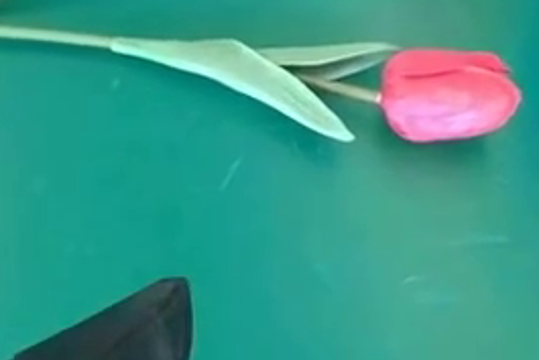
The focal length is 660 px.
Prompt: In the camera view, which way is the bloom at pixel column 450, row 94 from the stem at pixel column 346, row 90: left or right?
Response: right

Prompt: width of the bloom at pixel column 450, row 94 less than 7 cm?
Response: Yes.

